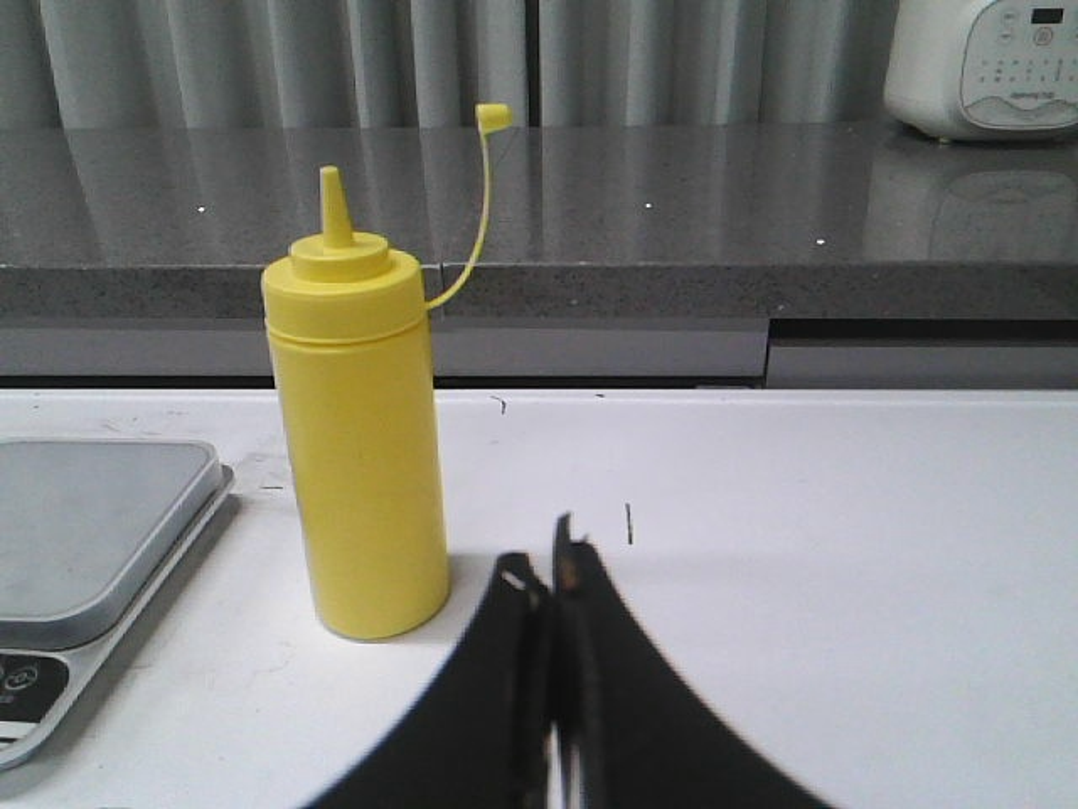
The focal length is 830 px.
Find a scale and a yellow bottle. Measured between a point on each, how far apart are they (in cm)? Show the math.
Scale: at (98, 514), depth: about 40.1 cm
Yellow bottle: at (346, 307), depth: about 30.4 cm
Gap in the image plane: about 16.7 cm
Depth gap = 40.1 - 30.4 = 9.7 cm
Total distance = sqrt(gap in the image plane^2 + depth gap^2) = sqrt(16.7^2 + 9.7^2) = 19.3 cm
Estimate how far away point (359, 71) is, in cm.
111.1
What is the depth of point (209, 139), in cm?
104.7
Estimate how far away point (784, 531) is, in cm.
43.7
